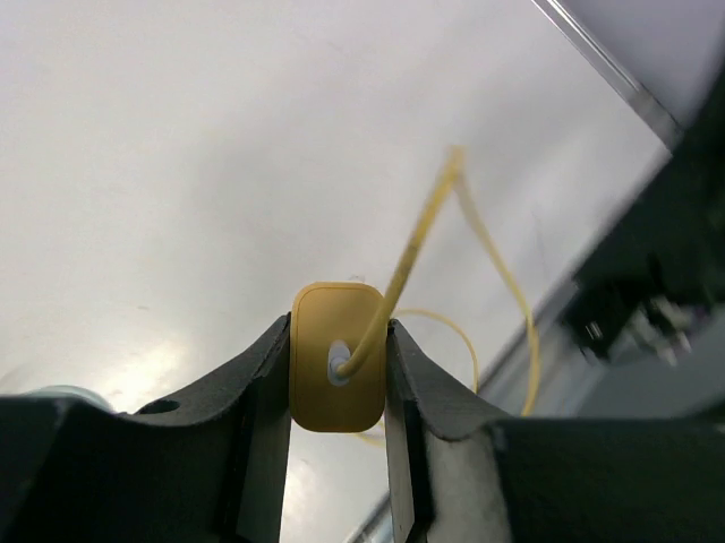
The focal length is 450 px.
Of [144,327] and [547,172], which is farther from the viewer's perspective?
[547,172]

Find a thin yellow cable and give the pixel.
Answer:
[425, 226]

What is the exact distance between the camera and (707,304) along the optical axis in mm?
402

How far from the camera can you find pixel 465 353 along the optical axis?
46.1 cm

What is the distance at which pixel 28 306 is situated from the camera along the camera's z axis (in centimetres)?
37.7

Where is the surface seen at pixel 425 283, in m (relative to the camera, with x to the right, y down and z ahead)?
(0.068, 0.009, 0.465)

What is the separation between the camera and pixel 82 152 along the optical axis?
410 mm

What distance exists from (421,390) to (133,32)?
507 mm

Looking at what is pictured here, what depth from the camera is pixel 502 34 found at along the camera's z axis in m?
0.552

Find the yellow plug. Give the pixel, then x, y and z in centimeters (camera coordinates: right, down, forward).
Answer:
[323, 396], at (-0.7, 2.3, 8.4)

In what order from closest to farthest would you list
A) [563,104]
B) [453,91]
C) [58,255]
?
1. [58,255]
2. [453,91]
3. [563,104]

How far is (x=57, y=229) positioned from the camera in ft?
1.289

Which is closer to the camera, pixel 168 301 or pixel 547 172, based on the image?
pixel 168 301

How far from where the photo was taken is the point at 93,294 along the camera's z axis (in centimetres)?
39.0

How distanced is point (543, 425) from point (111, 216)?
1.472 feet

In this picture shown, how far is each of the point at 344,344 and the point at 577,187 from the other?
513 millimetres

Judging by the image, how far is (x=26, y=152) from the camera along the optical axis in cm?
39.9

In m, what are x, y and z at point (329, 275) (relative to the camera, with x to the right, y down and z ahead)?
(-0.032, 0.001, 0.443)

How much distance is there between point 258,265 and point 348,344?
32.9cm
